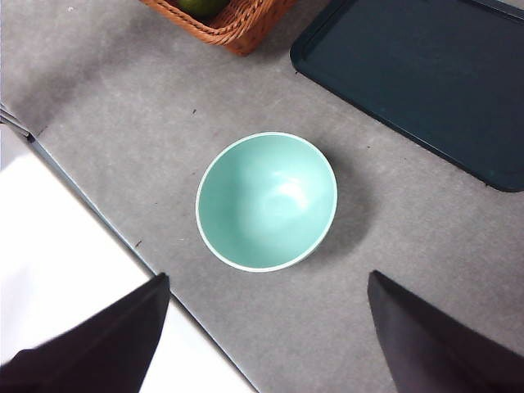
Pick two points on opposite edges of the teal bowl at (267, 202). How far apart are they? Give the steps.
True size ≈ 11.7 cm
Edge pixels: (195, 202), (336, 202)
Apparent size = 336 - 195 = 141 px
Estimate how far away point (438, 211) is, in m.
0.313
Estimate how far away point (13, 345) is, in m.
0.375
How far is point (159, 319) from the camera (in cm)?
11.2
